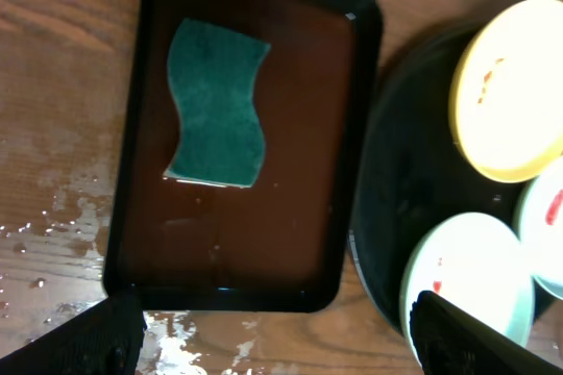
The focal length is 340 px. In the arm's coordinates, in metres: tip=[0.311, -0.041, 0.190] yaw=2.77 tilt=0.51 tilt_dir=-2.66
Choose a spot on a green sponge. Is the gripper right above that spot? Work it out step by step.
Green sponge: at (216, 56)
Spot straight below the gripper: (195, 210)
Gap right in the image: about 0.013 m
Gap up in the image: about 0.117 m
Image right, in the arm's axes = (cos(yaw), sin(yaw)) = (cos(2.77), sin(2.77)) = (-0.932, 0.363)
Image up, in the arm's axes = (-sin(yaw), cos(yaw)) = (-0.363, -0.932)
Move = gap right * image right + gap up * image up = 0.013 * (-0.932, 0.363) + 0.117 * (-0.363, -0.932) = (-0.055, -0.104) m
New position = tip + move = (0.311, -0.041) + (-0.055, -0.104) = (0.256, -0.145) m
Length of the move = sqrt((-0.055)^2 + (-0.104)^2) = 0.118 m
Lined up (within 0.02 m)? 0.118 >= 0.02, so no
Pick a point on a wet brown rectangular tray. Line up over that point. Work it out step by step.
Wet brown rectangular tray: at (231, 248)
Spot straight below the gripper: (195, 210)
Gap right in the image: about 0.031 m
Gap up in the image: about -0.034 m
Image right, in the arm's axes = (cos(yaw), sin(yaw)) = (cos(2.77), sin(2.77)) = (-0.932, 0.363)
Image up, in the arm's axes = (-sin(yaw), cos(yaw)) = (-0.363, -0.932)
Move = gap right * image right + gap up * image up = 0.031 * (-0.932, 0.363) + (-0.034) * (-0.363, -0.932) = (-0.017, 0.043) m
New position = tip + move = (0.311, -0.041) + (-0.017, 0.043) = (0.294, 0.002) m
Length of the move = sqrt((-0.017)^2 + 0.043^2) = 0.046 m
Lined up before the move (within 0.02 m)? 0.046 >= 0.02, so no
